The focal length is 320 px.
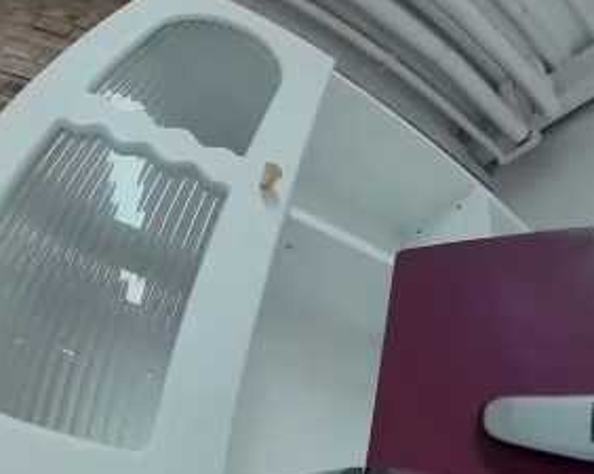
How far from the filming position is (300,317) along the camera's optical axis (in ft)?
1.866

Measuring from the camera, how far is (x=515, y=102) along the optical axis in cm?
115.0

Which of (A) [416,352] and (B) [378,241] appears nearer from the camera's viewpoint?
(A) [416,352]

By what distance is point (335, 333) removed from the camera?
0.584 m

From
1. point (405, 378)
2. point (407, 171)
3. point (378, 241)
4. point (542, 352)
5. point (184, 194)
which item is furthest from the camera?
point (378, 241)

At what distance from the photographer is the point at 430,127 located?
4.249 ft

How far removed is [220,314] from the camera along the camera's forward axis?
0.260 m

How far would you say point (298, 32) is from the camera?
1.102 metres

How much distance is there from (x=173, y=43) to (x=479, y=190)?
0.611m

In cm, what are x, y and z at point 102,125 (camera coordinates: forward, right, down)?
(29.3, -18.4, -11.0)

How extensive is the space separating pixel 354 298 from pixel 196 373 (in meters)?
0.314

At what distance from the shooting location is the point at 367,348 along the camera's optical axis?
600mm

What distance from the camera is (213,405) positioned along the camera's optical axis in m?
0.223

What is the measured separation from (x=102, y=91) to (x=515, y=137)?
1316mm

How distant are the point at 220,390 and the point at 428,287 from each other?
178mm

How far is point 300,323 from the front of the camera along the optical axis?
0.563 m

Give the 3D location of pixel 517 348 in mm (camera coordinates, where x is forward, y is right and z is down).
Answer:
(149, 128, 61)

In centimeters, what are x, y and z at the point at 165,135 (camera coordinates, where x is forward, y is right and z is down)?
(31.7, -12.9, -10.1)

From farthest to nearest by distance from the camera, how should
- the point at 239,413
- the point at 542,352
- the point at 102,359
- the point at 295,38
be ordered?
the point at 295,38 > the point at 239,413 > the point at 102,359 > the point at 542,352

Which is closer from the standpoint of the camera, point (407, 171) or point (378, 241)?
point (407, 171)

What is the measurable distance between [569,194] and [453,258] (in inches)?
47.99

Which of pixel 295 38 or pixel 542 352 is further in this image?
pixel 295 38

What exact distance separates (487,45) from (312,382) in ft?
3.698
